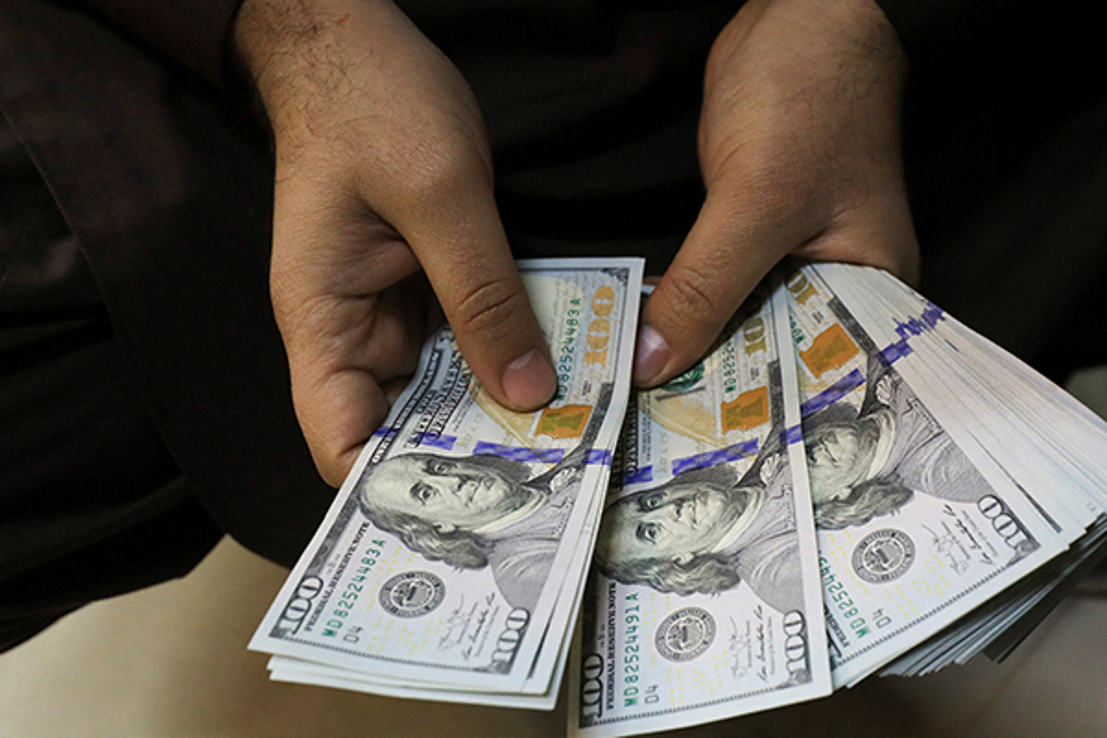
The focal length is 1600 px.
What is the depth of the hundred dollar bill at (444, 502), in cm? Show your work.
Opposite edges: (572, 257), (381, 677)
True size ≈ 12.2 cm
Apparent size = √((572 - 381)² + (677 - 257)²) = 461 px
Distance from the camera = focal length · true size / apparent size = 1600 · 12.2 / 461 = 42.3 cm
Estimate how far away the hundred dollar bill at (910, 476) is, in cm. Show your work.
Opposite edges: (793, 268), (1005, 590)
True size ≈ 10.1 cm
Apparent size = √((1005 - 793)² + (590 - 268)²) = 386 px
Distance from the camera = focal length · true size / apparent size = 1600 · 10.1 / 386 = 41.9 cm
